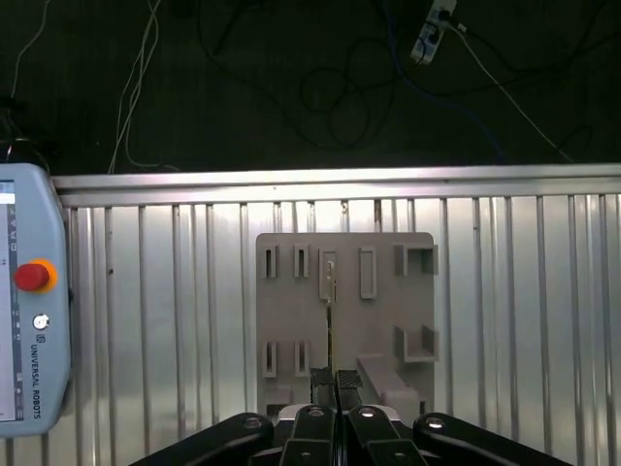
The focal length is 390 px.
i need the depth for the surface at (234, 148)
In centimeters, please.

roughly 126.6 centimeters

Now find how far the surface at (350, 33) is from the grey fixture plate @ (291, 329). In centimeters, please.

roughly 117.1 centimeters

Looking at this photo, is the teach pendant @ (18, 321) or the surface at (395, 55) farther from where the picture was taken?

the surface at (395, 55)

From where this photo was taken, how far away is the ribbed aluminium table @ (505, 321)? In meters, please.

roughly 0.460 meters

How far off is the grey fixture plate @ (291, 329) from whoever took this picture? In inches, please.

roughly 17.5 inches

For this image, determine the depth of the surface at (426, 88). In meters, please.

roughly 1.289 meters

